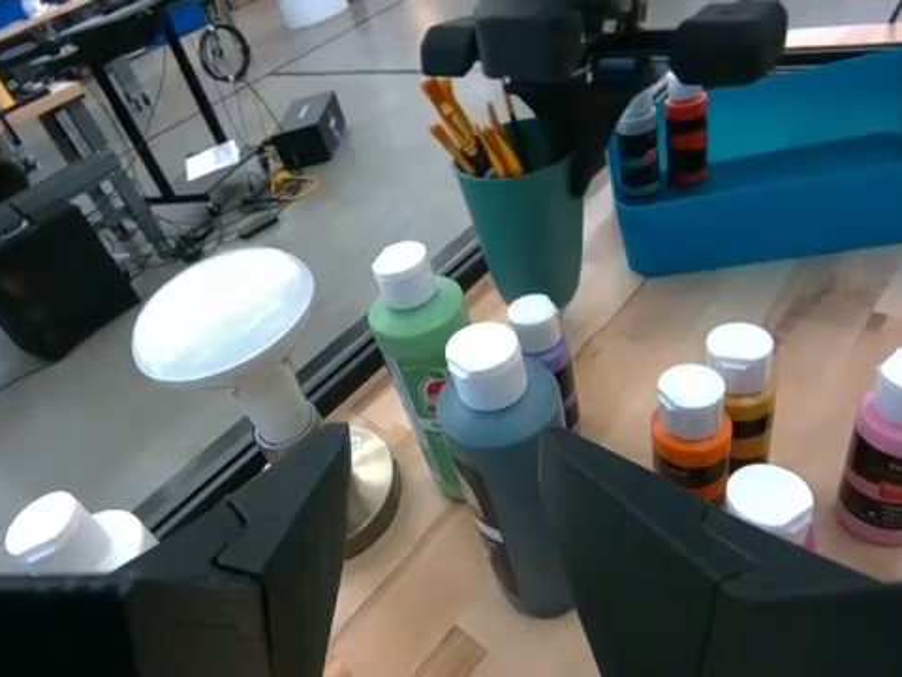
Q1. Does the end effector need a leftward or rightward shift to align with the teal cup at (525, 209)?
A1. Right

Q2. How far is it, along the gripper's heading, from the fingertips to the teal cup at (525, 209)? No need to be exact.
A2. 29 cm

